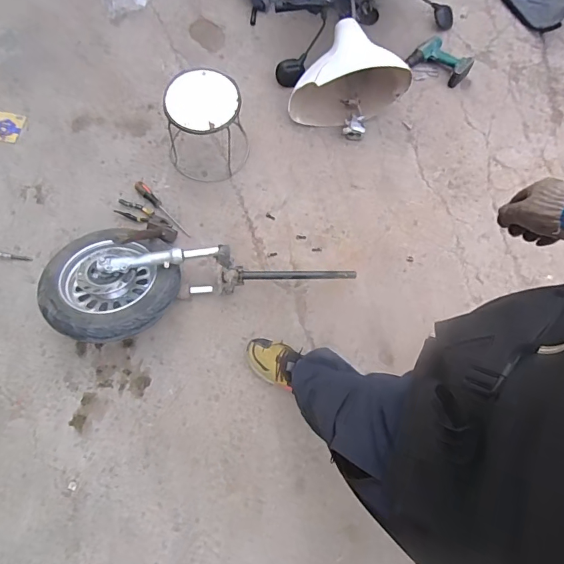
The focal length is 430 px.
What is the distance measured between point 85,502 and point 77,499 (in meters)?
0.024

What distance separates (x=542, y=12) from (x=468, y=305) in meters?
1.246

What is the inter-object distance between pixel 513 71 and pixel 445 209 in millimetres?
650

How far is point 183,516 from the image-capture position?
110.7 centimetres

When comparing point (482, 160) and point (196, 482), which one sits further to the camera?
point (482, 160)

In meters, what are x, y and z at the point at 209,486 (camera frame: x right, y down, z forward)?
(-0.192, 0.539, 1.139)

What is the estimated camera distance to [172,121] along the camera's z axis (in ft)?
4.016

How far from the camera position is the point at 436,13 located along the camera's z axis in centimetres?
157.5

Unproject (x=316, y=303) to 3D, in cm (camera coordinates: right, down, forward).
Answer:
(10.3, 6.4, 127.7)

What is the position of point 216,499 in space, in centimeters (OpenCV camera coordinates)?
(-17.1, 56.8, 112.9)

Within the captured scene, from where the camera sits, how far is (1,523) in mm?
1086

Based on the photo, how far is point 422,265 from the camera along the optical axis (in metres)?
1.339

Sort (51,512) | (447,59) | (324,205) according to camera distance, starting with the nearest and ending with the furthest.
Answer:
1. (51,512)
2. (324,205)
3. (447,59)

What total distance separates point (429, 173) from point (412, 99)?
0.951 ft

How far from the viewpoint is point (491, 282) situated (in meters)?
1.332

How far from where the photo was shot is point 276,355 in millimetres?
1168

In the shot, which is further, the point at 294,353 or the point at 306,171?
the point at 306,171

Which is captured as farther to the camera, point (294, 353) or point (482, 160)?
point (482, 160)

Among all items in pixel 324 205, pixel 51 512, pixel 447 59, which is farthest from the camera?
pixel 447 59

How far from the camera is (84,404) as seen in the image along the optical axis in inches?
47.01

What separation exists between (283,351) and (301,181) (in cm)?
58.2

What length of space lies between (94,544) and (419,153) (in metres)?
1.480

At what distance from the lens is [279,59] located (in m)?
1.533
